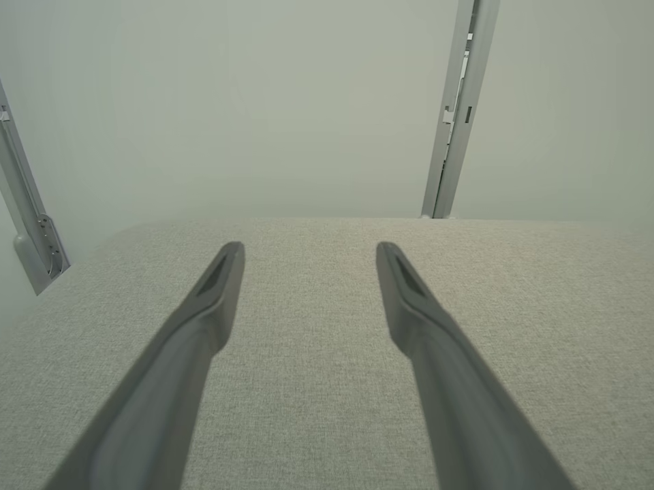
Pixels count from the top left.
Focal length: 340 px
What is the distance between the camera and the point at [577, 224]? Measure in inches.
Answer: 21.5 inches
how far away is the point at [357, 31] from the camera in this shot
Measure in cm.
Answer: 63.9 centimetres
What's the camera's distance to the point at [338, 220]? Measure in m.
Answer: 0.516 metres
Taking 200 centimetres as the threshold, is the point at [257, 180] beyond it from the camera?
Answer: no
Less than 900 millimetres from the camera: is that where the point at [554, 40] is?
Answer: yes
